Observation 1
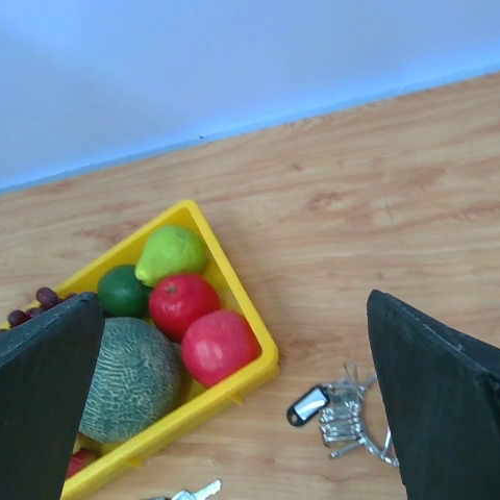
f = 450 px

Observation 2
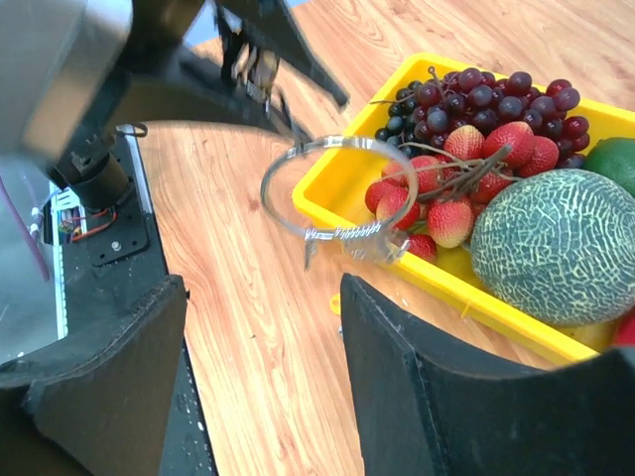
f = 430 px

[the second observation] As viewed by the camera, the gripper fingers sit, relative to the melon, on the left.
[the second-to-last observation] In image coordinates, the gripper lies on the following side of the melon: right.
